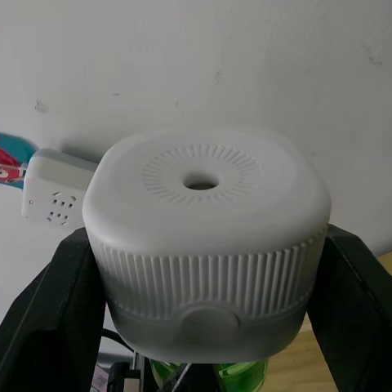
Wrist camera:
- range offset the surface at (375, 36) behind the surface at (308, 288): 10.9 cm.
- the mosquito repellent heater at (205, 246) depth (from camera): 6.2 cm.
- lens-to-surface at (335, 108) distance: 22.6 cm.
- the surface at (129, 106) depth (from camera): 23.6 cm.
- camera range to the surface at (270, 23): 18.4 cm.
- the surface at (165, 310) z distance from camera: 7.0 cm.
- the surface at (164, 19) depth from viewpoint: 18.5 cm.
